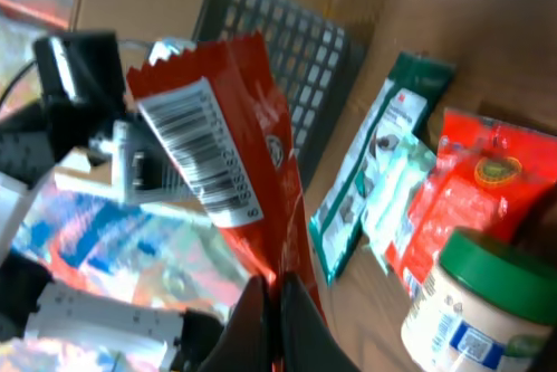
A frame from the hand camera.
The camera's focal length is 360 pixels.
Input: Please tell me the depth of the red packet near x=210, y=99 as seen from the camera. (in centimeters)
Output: ~7.9 centimeters
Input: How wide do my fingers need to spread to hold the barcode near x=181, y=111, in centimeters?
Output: ~1.4 centimeters
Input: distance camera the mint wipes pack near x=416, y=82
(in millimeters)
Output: ~416 millimeters
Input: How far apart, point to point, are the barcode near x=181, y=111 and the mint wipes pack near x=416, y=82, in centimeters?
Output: ~39.9 centimeters
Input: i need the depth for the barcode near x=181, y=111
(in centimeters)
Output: ~7.8 centimeters
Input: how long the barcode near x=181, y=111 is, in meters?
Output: ~0.033 meters
